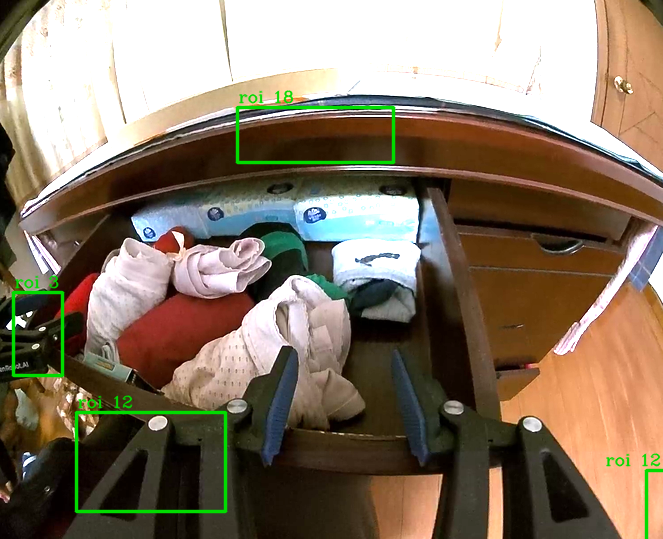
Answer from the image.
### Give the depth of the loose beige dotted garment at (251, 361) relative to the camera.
It's about 0.140 m away.

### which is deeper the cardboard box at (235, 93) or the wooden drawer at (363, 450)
The cardboard box is the farther one.

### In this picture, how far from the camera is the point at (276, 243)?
It's about 0.239 m away.

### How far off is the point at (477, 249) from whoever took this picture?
0.265 m from the camera.

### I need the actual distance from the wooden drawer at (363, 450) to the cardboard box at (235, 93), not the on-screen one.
~0.279 m

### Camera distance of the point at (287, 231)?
Its depth is about 0.266 m.

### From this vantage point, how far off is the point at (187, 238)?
0.293 m or so.

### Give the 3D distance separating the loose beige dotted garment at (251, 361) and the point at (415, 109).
I get 0.201 m.

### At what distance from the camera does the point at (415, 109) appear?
It's about 0.171 m away.

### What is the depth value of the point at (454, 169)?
It's about 0.196 m away.

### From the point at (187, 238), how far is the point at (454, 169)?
~0.290 m

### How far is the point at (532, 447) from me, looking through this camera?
0.047 m, roughly.

